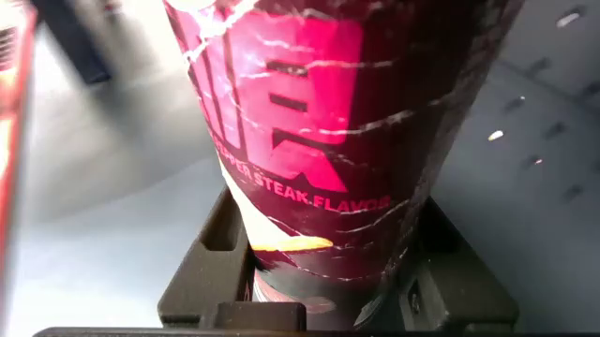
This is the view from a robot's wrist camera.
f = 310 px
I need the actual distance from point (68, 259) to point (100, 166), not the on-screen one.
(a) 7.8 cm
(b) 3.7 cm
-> (a)
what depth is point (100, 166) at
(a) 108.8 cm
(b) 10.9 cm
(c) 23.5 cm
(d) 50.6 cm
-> (c)
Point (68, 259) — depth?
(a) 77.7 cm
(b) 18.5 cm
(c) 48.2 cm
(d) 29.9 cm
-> (b)
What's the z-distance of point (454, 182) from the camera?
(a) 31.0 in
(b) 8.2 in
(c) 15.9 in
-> (b)
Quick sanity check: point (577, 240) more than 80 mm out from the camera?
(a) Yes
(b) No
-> (a)
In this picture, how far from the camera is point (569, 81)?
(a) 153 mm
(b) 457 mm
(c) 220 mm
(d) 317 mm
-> (a)
